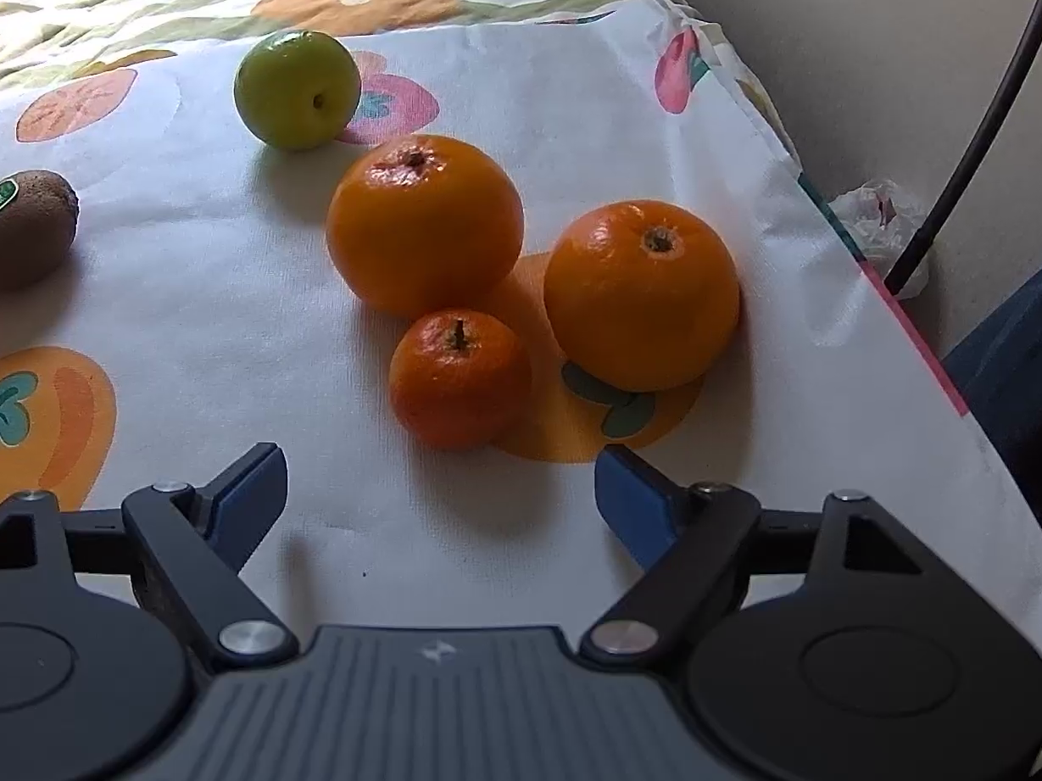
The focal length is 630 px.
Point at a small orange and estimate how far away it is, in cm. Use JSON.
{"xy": [641, 282], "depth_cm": 16.0}
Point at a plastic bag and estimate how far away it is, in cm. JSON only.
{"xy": [877, 213], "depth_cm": 60.6}
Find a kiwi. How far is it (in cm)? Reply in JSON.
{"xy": [14, 232], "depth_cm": 20.4}
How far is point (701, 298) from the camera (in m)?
0.159
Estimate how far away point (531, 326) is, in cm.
19.8
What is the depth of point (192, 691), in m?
0.048
